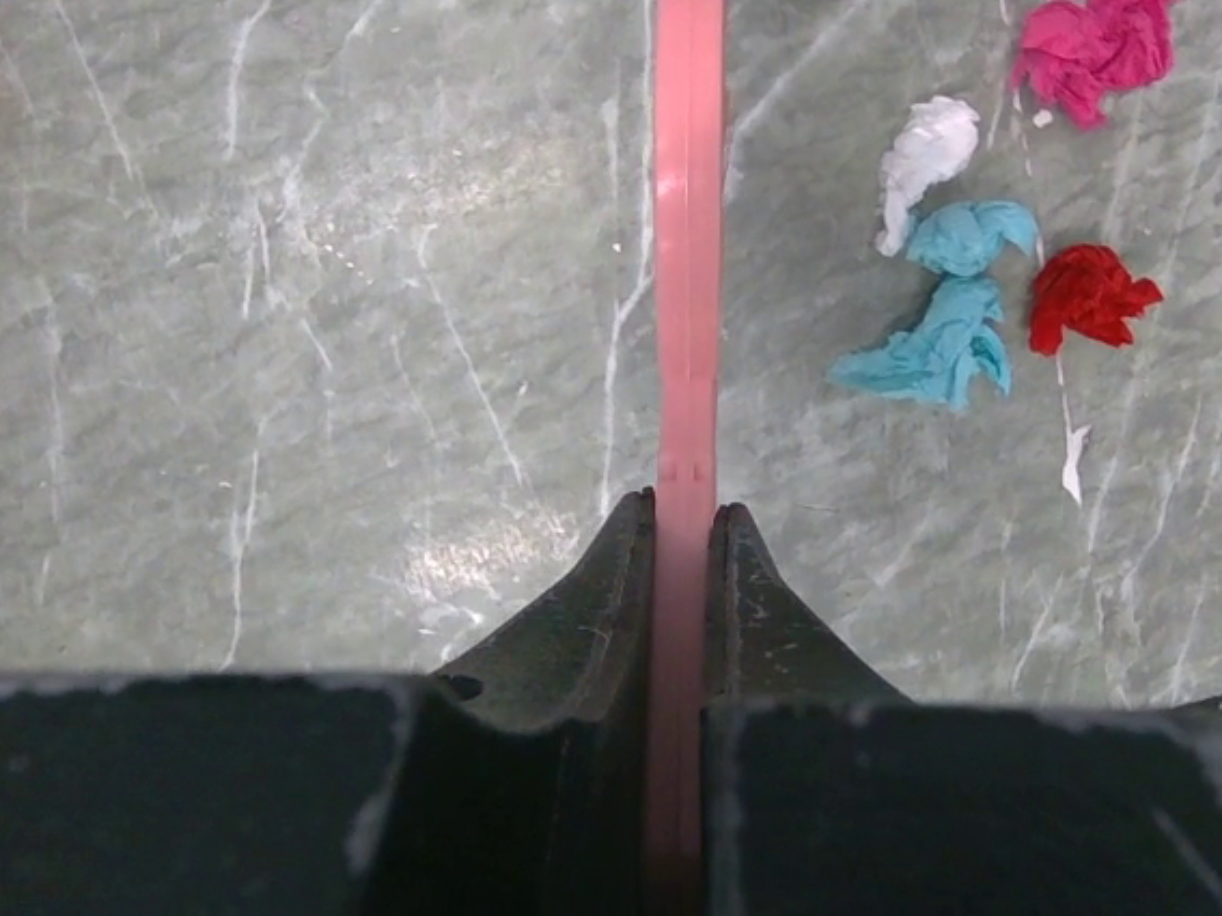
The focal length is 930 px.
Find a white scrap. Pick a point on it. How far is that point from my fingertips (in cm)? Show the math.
Where the fingertips would meet: pixel (694, 516), depth ~ 14.9 cm
White scrap: pixel (934, 143), depth ~ 32.5 cm
Forward = object depth - fingertip depth = 32.5 - 14.9 = 17.6 cm
Right of the fingertips ~ 7.7 cm
Down from the fingertips ~ -10.9 cm
Total distance = sqrt(forward**2 + right**2 + down**2) = sqrt(17.6**2 + 7.7**2 + (-10.9)**2) = 22.1 cm
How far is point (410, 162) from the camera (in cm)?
32.5
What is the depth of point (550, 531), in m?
0.357
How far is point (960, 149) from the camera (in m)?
0.325
